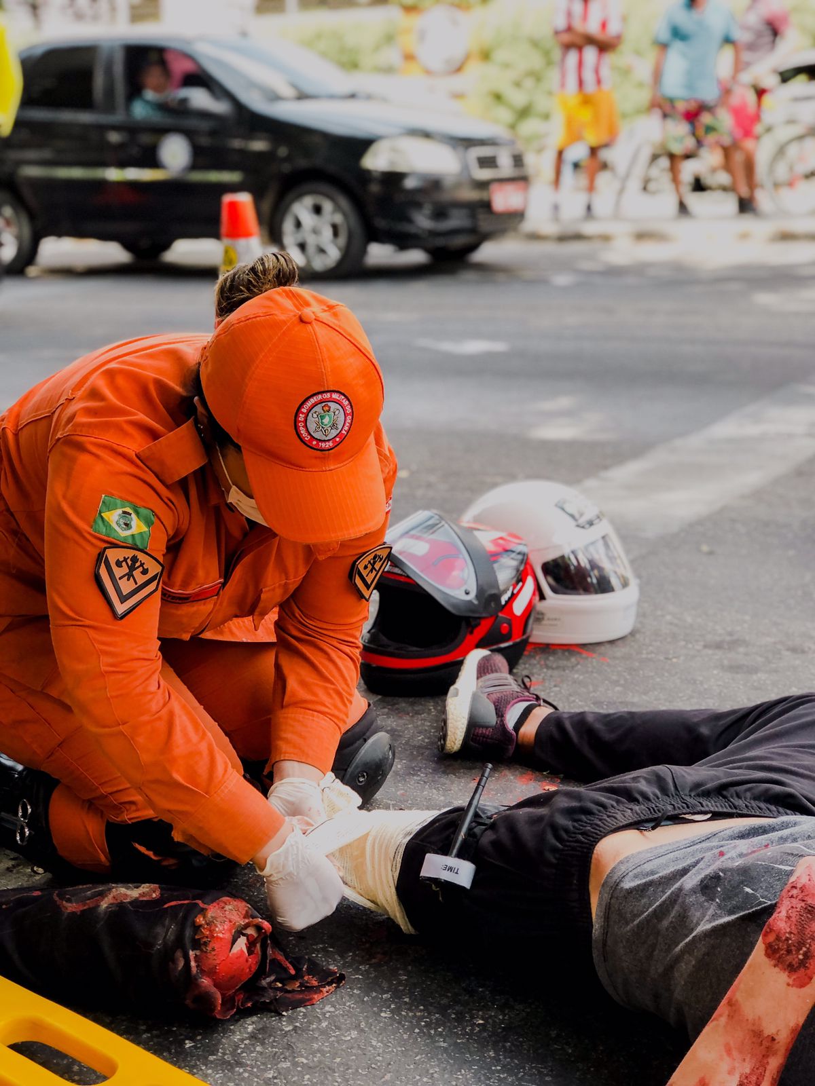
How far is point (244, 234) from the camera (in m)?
6.109
